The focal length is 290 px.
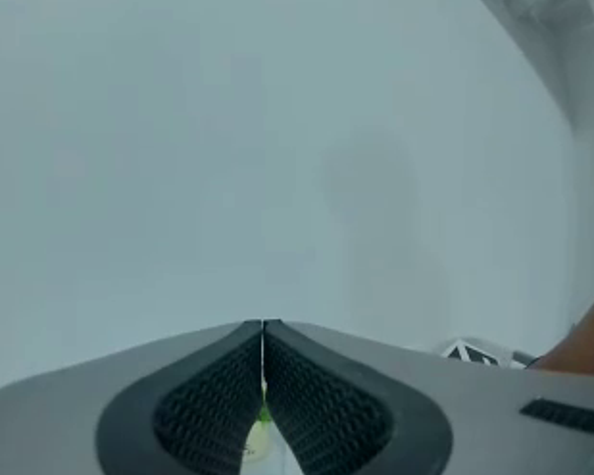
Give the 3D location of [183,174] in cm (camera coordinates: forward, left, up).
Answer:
(47.2, 19.8, 10.7)

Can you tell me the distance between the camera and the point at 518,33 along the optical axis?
73.1cm

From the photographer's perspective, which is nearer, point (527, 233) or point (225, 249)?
point (225, 249)

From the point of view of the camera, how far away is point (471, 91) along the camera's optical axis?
673 mm

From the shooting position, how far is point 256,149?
51.0 centimetres

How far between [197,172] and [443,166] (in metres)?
0.560

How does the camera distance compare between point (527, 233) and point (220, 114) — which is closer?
point (220, 114)

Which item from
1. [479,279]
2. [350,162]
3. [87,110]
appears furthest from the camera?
[479,279]

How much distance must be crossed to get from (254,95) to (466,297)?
27.24 inches

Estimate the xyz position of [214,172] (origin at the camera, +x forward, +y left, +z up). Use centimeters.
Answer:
(49.0, 14.6, 11.4)

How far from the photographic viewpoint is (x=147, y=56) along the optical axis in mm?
426

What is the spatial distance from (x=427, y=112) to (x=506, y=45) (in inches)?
19.01

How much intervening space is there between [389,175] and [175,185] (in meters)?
0.436

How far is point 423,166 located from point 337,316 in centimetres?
38.3

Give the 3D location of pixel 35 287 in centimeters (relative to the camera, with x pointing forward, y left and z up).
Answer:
(40.7, 45.8, -11.2)

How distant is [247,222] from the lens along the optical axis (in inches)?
20.44

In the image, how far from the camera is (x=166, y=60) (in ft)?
1.440

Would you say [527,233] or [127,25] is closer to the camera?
[127,25]

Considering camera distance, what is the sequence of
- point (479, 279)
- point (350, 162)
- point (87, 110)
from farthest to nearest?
point (479, 279) > point (350, 162) > point (87, 110)

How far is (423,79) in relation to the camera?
24.67 inches

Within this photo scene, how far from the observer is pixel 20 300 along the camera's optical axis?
401mm

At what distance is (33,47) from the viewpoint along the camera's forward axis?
349 mm

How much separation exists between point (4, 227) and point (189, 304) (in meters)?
0.374
